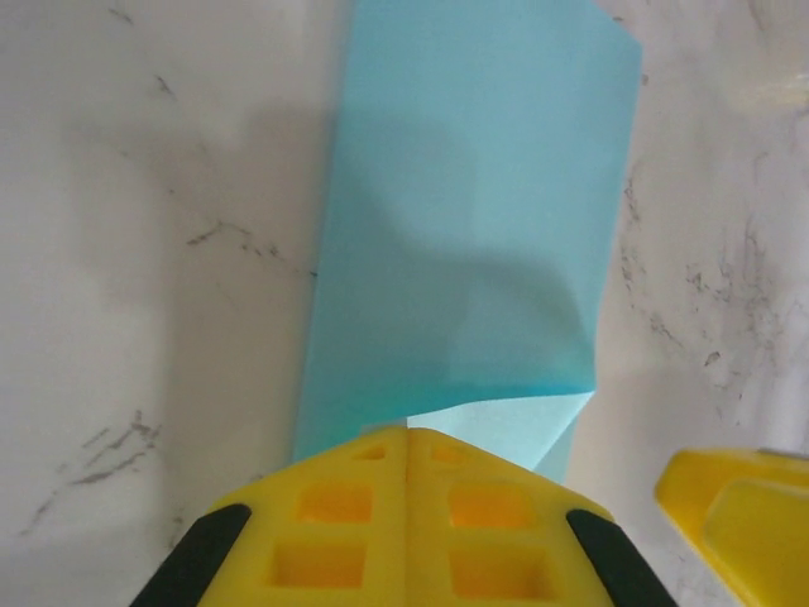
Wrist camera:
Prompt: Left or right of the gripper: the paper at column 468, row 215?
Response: right

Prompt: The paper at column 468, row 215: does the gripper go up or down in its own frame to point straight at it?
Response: up

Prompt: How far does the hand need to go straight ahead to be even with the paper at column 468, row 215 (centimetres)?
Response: 4.1

